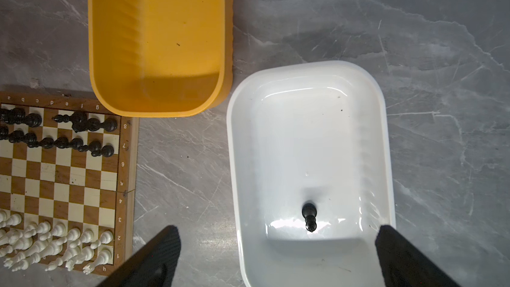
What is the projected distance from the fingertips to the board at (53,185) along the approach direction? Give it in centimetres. Close to 17.2 cm.
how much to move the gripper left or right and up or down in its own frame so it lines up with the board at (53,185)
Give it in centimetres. It's 33.1 cm left and 13.2 cm down in the gripper's frame.
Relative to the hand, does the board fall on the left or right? Left, judging by the image.
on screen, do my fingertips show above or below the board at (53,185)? In the image, the fingertips are below the board at (53,185).
